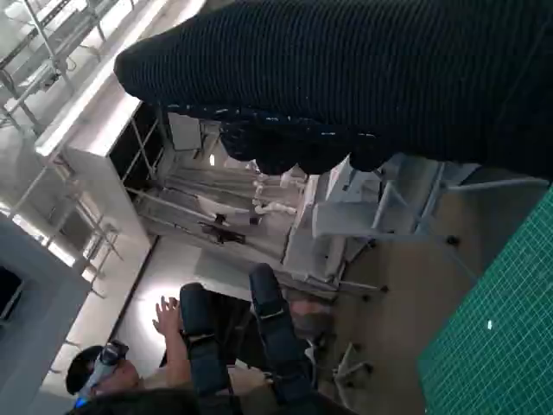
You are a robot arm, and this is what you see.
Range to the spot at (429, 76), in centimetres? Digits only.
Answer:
7.5
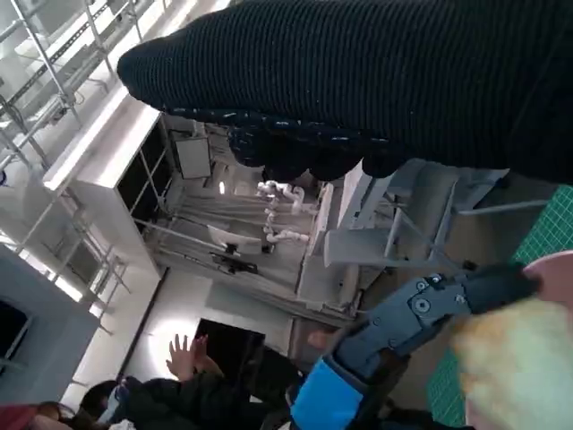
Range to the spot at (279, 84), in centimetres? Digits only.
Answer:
8.7
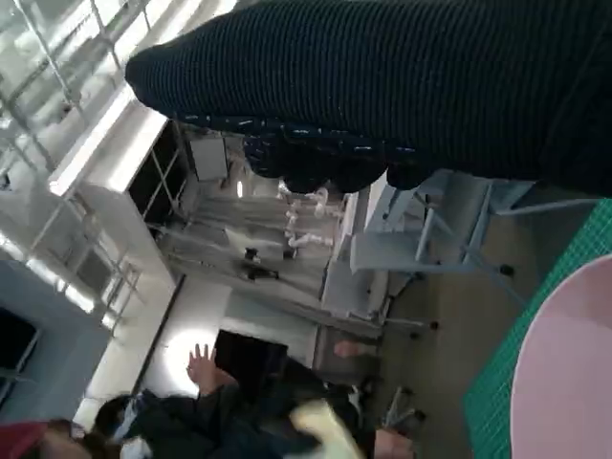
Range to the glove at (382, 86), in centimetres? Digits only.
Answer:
6.7
